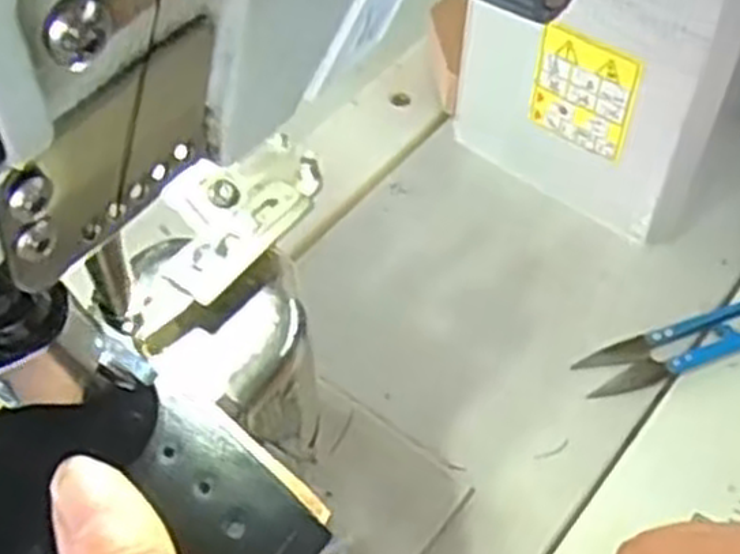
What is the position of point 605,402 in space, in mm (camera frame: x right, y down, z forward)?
(106, 56, 439)

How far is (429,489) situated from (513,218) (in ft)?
0.521

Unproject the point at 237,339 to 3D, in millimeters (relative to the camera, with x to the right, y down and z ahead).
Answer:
(-33, 16, 250)

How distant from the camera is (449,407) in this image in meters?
0.437

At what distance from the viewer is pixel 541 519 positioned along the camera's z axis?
40.6 cm

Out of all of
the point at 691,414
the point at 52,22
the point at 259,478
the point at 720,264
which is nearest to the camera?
the point at 52,22

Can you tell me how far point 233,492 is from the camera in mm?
226

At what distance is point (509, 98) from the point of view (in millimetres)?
488

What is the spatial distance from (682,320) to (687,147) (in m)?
0.080

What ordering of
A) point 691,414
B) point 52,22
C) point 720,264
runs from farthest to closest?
point 720,264, point 691,414, point 52,22

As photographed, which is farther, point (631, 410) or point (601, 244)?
point (601, 244)

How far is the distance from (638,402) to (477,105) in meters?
0.173

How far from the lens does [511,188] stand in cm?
51.0

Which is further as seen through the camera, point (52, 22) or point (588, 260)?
point (588, 260)

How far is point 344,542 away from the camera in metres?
0.390

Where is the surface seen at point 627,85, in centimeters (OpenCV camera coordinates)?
(11.3, -8.4, 43.2)

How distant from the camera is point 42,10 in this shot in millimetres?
118

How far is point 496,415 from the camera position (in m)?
0.435

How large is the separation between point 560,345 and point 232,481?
0.857ft

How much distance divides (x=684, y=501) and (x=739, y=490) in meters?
0.024

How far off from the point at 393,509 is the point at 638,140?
199mm

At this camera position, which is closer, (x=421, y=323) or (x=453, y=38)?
(x=421, y=323)

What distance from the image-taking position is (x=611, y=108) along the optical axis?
44.6 centimetres
